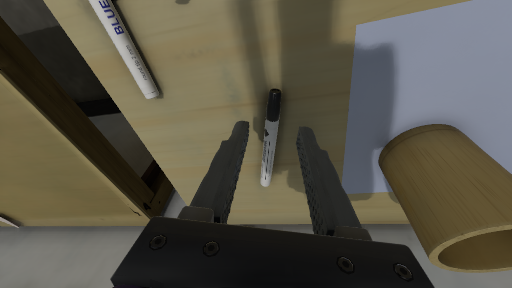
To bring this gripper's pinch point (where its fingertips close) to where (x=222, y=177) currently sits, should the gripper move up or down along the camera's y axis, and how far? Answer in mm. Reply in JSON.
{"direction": "down", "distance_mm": 26}

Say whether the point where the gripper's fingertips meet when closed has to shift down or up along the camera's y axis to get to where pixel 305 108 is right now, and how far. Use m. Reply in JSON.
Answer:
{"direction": "up", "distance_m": 0.026}

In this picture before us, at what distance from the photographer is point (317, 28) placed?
15.0 centimetres

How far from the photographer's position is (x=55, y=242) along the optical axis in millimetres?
409

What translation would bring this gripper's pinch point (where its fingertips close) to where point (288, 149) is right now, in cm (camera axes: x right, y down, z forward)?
(2.4, 1.6, 6.4)

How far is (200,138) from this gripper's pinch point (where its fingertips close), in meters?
0.104

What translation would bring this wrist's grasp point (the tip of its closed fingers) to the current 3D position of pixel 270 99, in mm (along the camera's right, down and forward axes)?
(-1, -31, 12)

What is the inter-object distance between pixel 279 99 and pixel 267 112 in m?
0.018

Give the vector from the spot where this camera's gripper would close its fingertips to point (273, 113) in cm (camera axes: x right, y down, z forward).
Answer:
(0.2, -1.9, 1.8)

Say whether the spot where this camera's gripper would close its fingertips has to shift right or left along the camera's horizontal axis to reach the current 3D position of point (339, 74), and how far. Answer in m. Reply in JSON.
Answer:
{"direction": "right", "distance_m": 0.058}

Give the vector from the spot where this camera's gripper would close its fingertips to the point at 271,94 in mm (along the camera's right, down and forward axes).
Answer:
(-1, -35, 9)

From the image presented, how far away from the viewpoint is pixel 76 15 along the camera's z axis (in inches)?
6.27

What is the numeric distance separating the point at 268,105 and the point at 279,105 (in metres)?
0.010

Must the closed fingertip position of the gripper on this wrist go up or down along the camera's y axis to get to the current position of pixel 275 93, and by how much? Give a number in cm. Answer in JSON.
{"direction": "up", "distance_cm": 3.5}

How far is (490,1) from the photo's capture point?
13.1cm

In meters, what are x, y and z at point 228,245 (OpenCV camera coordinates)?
(-0.008, 0.029, 0.056)

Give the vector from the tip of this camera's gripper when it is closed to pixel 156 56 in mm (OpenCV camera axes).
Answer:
(-104, -69, 7)

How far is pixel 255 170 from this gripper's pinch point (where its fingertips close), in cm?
10.4

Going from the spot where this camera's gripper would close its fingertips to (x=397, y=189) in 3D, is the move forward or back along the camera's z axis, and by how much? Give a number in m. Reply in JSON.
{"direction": "forward", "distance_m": 0.022}

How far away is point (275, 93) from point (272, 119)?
0.026 m
